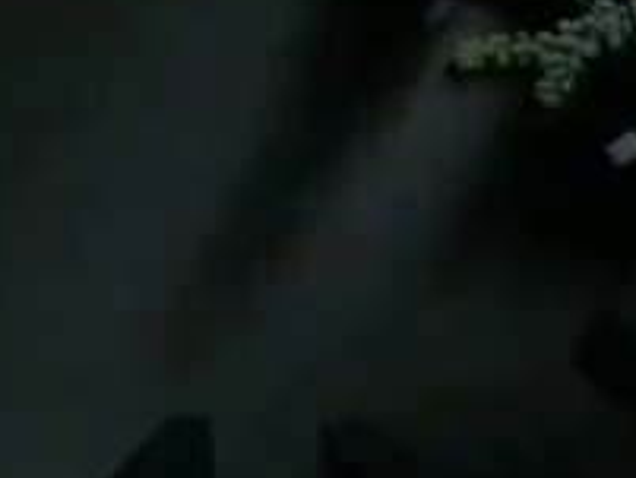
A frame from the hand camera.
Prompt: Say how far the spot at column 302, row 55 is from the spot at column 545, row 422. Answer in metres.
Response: roughly 0.198 m

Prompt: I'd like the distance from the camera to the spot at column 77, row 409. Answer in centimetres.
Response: The spot at column 77, row 409 sits about 32.9 cm away.

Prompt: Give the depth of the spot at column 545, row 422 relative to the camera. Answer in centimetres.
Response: Somewhere near 43.6 cm.

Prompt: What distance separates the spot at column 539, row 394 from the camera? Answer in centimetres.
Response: I'd say 44.4 cm.

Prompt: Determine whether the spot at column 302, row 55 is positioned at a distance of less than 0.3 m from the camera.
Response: No.

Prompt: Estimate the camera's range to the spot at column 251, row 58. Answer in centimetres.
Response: About 46.9 cm from the camera.

